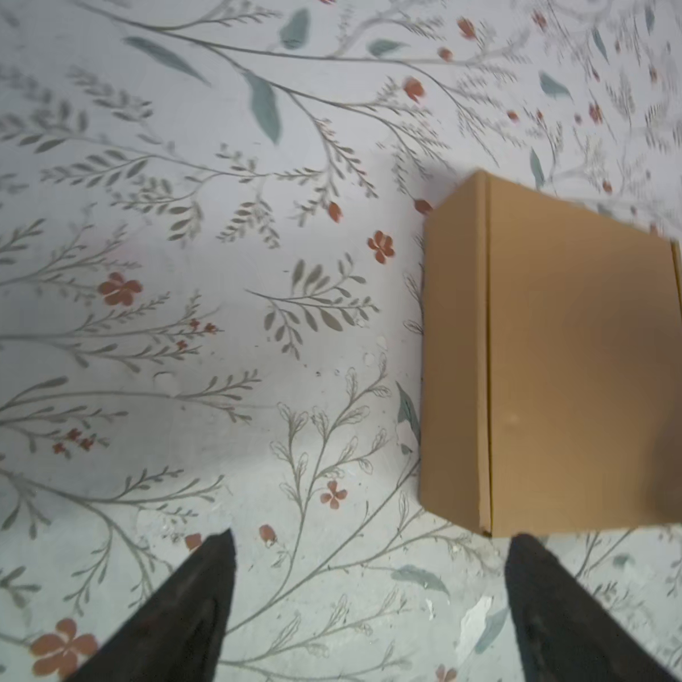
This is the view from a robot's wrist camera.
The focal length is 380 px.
Q1. From the jaws, how far left or right is the box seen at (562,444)? (in m)
A1. right by 0.085

